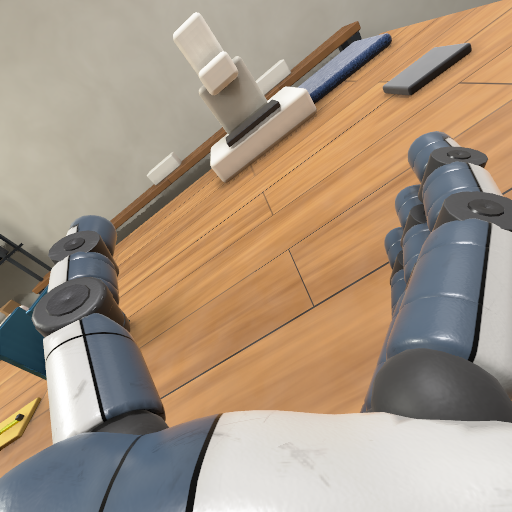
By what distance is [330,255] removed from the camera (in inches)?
14.42

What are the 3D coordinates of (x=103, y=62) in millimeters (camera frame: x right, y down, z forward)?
(-1059, -1344, 1961)

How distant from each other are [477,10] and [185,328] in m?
0.895

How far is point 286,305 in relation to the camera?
0.353 m

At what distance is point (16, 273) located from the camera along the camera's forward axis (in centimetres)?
272.1

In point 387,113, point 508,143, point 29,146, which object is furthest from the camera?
point 29,146

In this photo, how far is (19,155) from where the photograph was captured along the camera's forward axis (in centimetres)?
219.5

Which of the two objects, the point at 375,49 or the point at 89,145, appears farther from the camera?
the point at 89,145

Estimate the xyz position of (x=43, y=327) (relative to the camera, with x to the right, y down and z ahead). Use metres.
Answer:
(-0.061, 0.020, 0.081)

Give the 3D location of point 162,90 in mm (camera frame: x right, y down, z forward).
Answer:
(-693, -1226, 2092)

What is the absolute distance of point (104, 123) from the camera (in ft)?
7.072

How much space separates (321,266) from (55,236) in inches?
115.45

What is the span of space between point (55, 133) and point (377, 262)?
2.648 m

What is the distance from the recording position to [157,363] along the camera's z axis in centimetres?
43.8

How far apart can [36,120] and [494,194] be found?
9.210ft

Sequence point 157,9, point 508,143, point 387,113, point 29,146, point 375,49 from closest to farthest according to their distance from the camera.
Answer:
point 508,143, point 387,113, point 375,49, point 157,9, point 29,146

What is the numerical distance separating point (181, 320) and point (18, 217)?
278.6cm

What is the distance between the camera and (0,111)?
2033mm

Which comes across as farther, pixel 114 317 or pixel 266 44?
pixel 266 44

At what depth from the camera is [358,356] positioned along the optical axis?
0.253 metres

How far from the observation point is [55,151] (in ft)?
7.260

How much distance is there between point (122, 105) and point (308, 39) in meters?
1.447

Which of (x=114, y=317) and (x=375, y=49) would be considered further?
(x=375, y=49)
